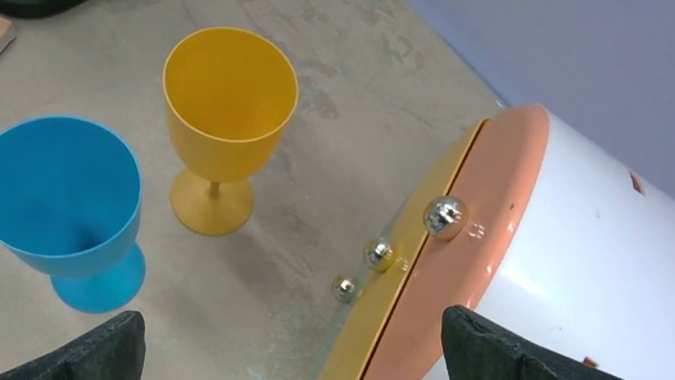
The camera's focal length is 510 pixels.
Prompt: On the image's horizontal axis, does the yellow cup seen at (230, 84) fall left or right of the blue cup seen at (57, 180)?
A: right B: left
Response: A: right

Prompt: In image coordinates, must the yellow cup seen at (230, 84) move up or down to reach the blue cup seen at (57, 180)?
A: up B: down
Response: B: down

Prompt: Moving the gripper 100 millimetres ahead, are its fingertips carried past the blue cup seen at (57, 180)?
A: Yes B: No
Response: B: No

